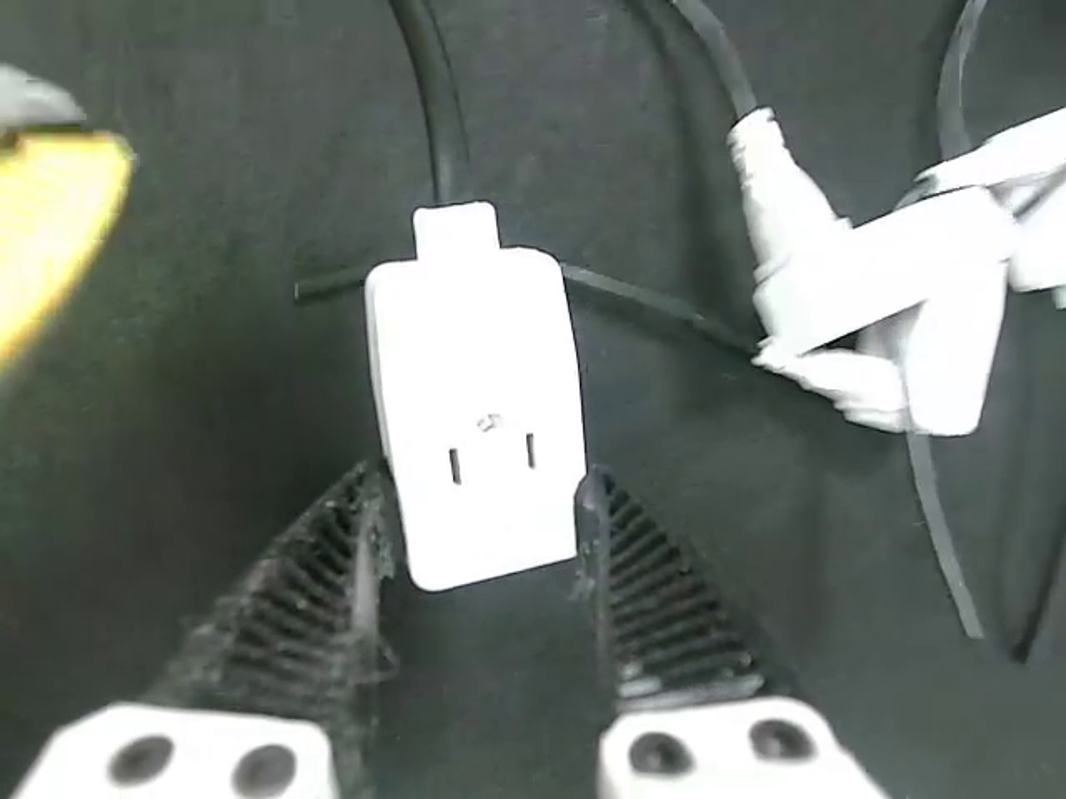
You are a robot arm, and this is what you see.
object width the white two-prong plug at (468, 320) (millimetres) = 34
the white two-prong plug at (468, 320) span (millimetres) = 63
